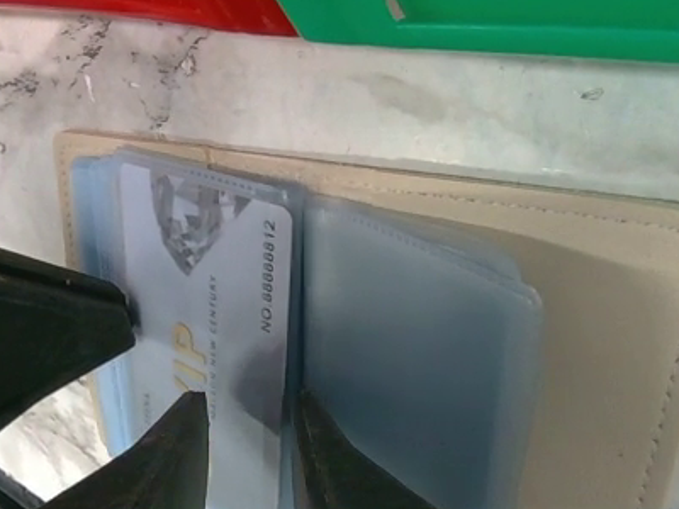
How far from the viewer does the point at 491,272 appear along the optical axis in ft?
0.387

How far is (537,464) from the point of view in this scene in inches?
5.10

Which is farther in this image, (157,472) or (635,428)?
(635,428)

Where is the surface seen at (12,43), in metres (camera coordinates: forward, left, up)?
(0.182, 0.091, 0.059)

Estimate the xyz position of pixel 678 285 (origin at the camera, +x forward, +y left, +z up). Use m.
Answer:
(0.109, -0.052, -0.005)

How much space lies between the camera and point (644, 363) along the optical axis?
0.114 metres

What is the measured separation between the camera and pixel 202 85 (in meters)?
0.149

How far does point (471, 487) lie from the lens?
0.130 meters

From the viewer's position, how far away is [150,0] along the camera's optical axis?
0.105 m

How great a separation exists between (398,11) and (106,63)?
0.106 metres

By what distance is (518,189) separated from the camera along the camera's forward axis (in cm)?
11.8

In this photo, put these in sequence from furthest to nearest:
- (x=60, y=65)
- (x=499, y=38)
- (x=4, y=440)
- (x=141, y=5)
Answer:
(x=4, y=440), (x=60, y=65), (x=141, y=5), (x=499, y=38)

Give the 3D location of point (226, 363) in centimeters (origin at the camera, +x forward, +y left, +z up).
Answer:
(15.7, 2.7, -2.6)

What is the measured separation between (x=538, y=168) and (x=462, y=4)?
0.143ft

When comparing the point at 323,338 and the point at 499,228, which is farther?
the point at 323,338

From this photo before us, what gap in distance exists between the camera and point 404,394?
0.133 metres

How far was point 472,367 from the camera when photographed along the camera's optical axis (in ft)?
0.403

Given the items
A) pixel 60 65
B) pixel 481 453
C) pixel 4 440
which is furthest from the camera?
pixel 4 440

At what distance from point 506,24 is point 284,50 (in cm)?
6.6

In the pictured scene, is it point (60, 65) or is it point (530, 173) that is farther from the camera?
point (60, 65)

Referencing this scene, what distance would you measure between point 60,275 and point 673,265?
0.127 m

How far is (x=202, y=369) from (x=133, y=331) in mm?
22

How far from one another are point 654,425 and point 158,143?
121mm
